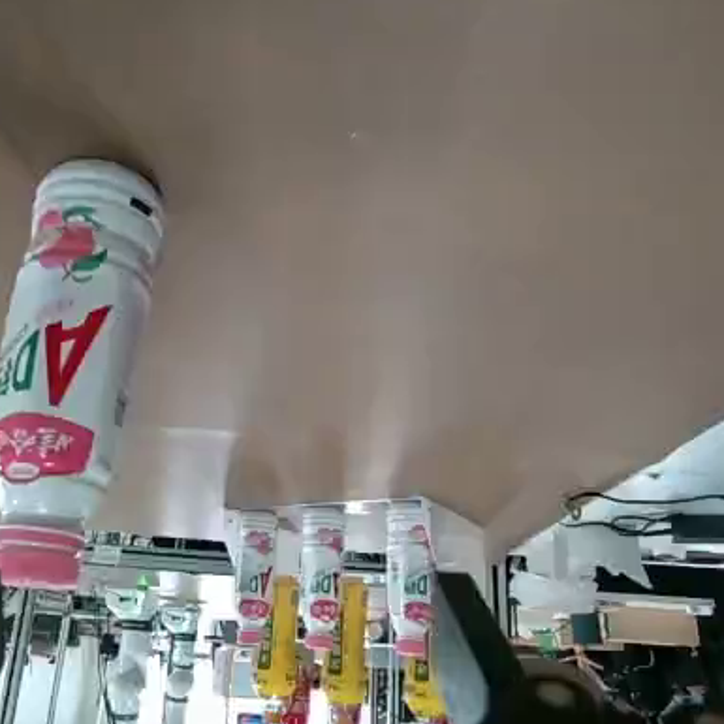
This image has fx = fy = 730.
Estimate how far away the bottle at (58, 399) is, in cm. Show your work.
Real span ≈ 19.8 cm
Edges: (18, 586), (109, 163)
Span in pixels = √((109 - 18)² + (586 - 163)²) = 433 px
Depth = focal length × real span / span in pixels = 730 × 19.8 / 433 = 33.4 cm
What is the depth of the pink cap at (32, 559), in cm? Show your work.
Real span ≈ 2.5 cm
Edges: (30, 588), (36, 526)
Span in pixels = √((36 - 30)² + (588 - 526)²) = 62 px
Depth = focal length × real span / span in pixels = 730 × 2.5 / 62 = 29.4 cm
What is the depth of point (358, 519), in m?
1.109
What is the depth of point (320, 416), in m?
0.702
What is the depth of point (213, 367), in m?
0.608
